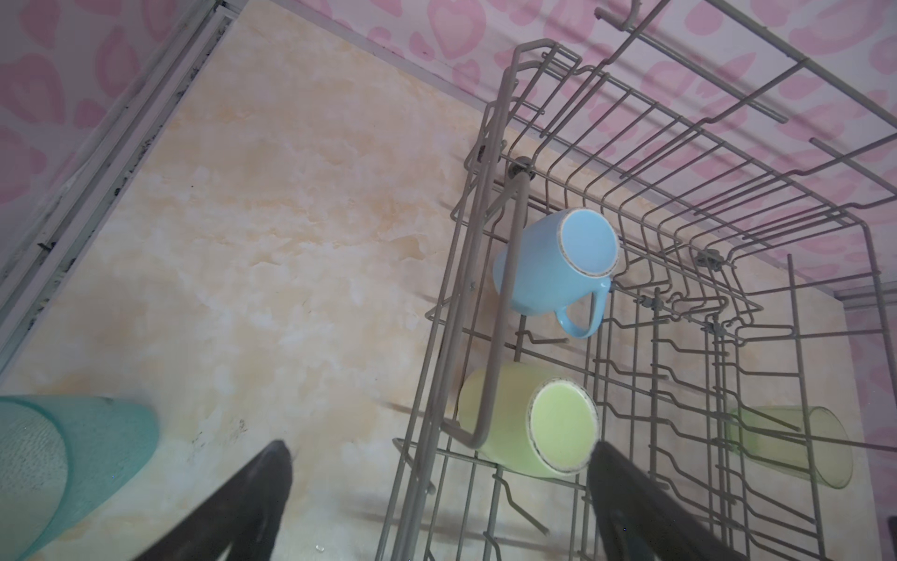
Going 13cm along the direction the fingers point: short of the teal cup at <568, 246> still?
yes

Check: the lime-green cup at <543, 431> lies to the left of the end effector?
no

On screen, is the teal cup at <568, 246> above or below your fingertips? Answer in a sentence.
In the camera image, the teal cup at <568, 246> is above the fingertips.

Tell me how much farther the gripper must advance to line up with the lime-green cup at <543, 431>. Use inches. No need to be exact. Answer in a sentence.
Ignoring sideways offset, the lime-green cup at <543, 431> is ahead of the fingertips along the gripper's pointing direction by 3in.

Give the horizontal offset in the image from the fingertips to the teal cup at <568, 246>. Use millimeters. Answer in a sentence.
The lateral offset of the teal cup at <568, 246> from the gripper fingertips is 107mm right.

